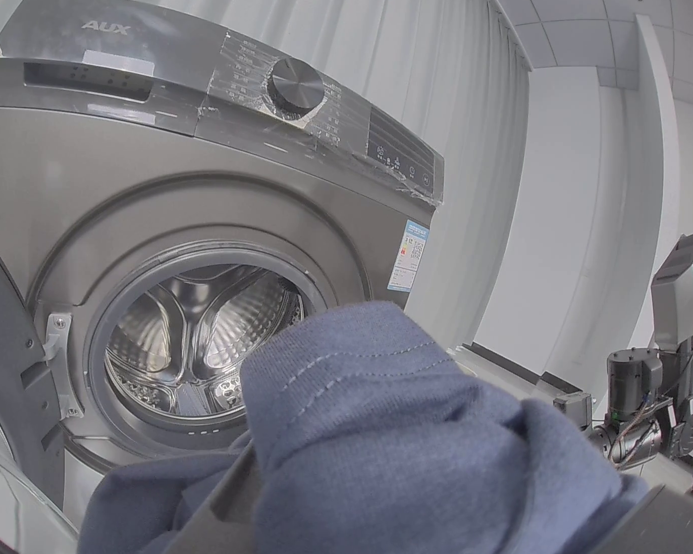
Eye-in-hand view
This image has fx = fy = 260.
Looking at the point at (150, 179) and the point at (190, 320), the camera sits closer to the point at (150, 179).
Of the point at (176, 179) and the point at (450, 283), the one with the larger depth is the point at (450, 283).
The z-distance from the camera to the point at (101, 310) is 18.0cm.
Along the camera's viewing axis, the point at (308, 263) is 32.3cm out.
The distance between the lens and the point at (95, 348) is 18.1cm.
